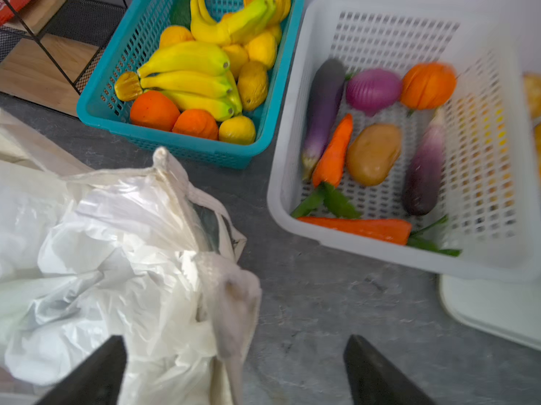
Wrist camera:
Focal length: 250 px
Tell me the gap between the fingertips and the plastic bag located at x=38, y=256. Answer in mm.
The fingertips are 154 mm from the plastic bag located at x=38, y=256.
